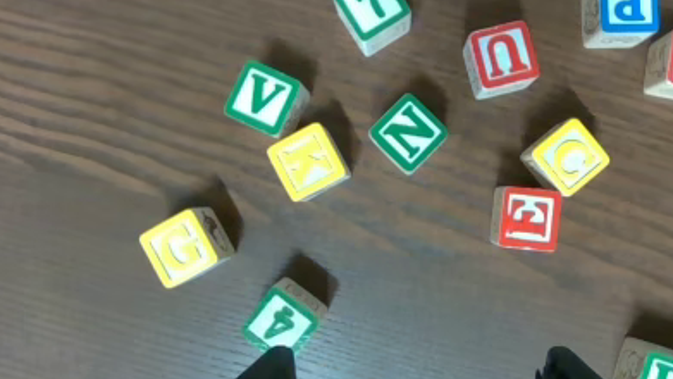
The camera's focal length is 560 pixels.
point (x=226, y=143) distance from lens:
12 inches
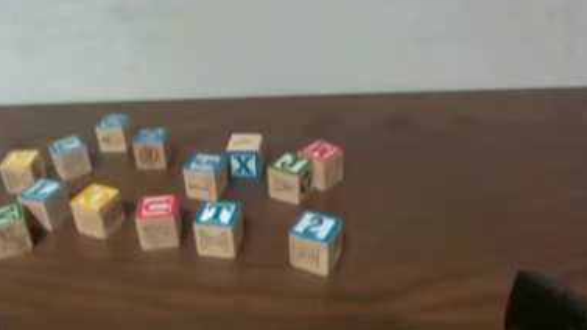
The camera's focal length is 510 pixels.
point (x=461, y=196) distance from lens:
18 inches
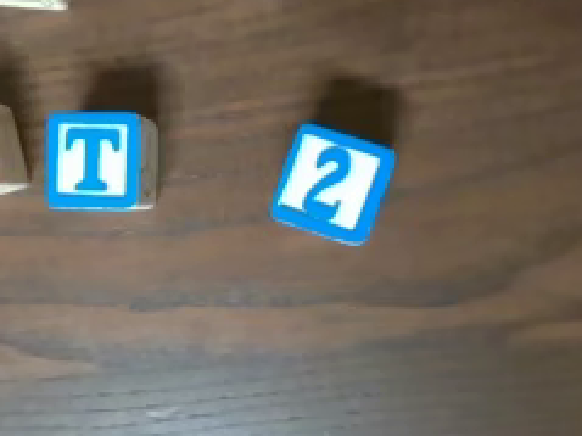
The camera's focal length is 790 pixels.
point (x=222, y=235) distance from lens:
11 inches
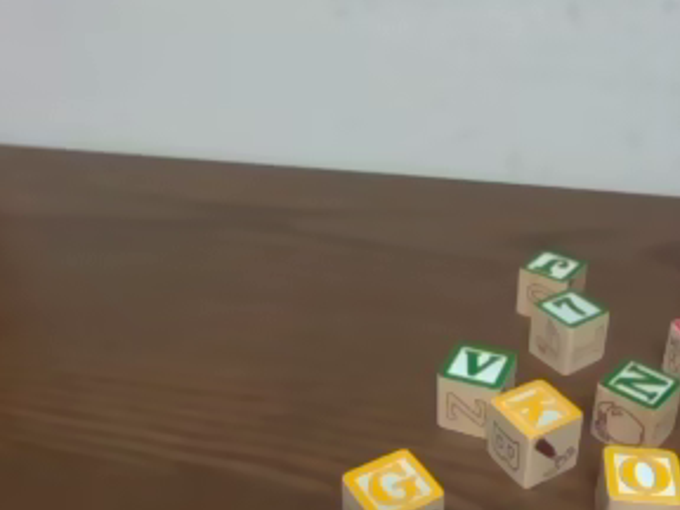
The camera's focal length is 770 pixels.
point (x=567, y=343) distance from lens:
15 inches
